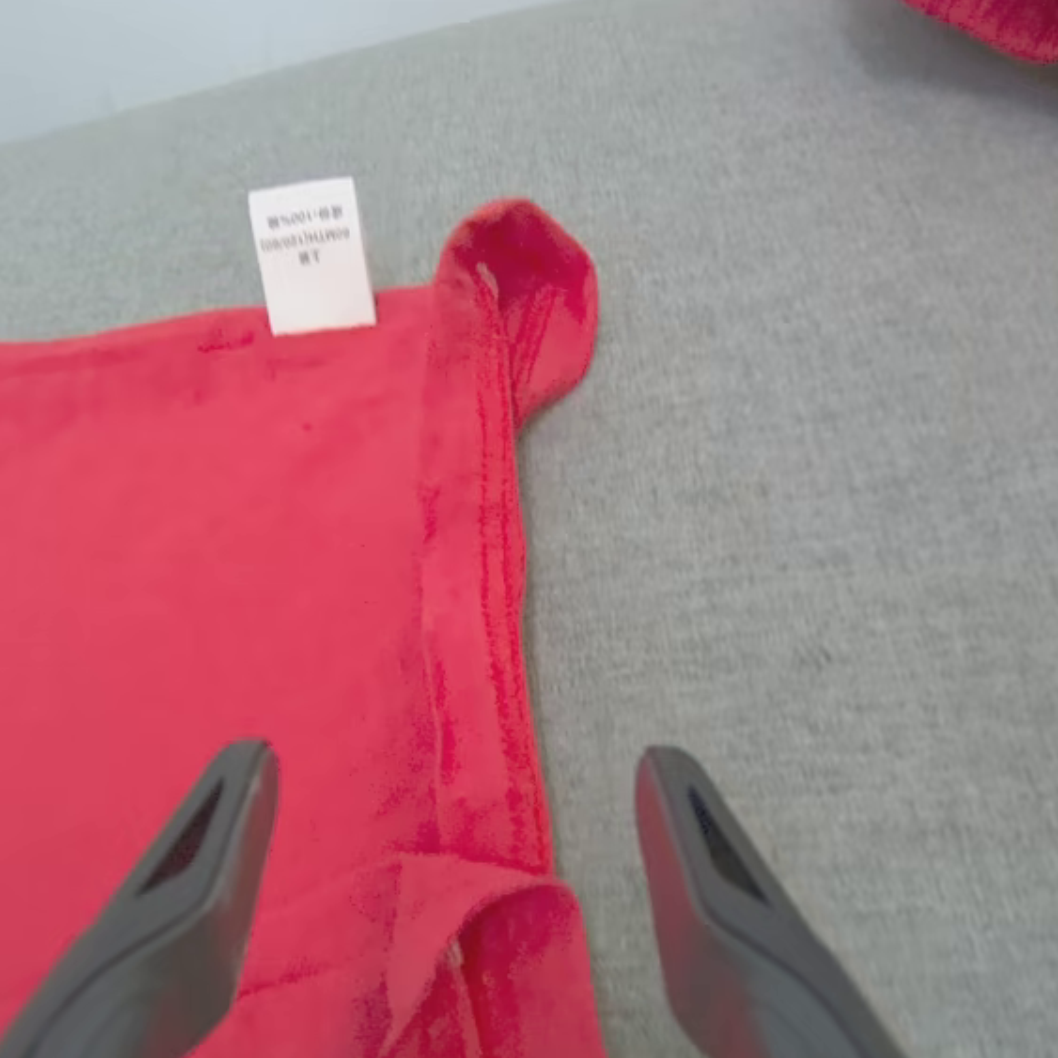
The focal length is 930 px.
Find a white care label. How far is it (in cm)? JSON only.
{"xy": [307, 213], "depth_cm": 22.2}
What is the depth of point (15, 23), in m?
0.52
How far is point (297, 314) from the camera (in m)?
0.23
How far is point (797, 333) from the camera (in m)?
0.21
